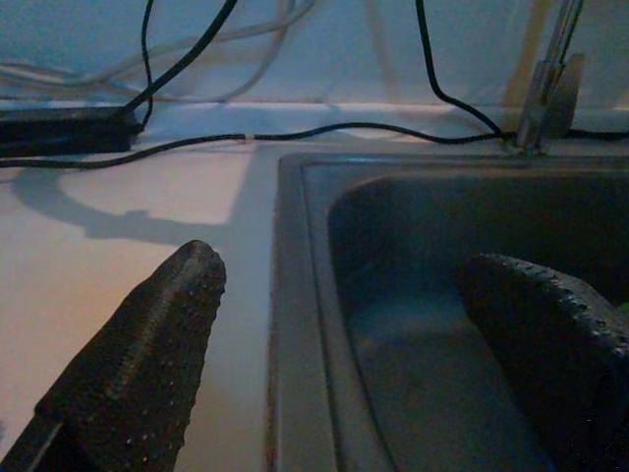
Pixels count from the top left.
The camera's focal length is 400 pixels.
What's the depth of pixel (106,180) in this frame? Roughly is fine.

about 32 centimetres

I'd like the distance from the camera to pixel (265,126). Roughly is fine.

about 41 centimetres

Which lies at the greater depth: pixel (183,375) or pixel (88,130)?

pixel (88,130)

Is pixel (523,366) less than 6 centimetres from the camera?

no

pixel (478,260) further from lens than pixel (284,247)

no

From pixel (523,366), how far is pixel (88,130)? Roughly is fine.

about 39 centimetres

